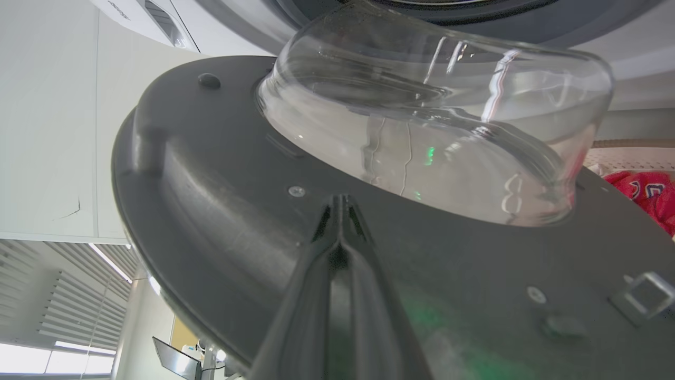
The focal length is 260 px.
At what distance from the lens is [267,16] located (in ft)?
1.031

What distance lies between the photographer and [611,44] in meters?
0.248

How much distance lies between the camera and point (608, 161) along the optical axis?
42.2 centimetres

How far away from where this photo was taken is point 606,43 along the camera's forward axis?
0.254 metres

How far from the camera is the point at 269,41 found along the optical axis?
0.368m

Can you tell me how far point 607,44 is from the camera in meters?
0.253

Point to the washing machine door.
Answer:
(210, 211)
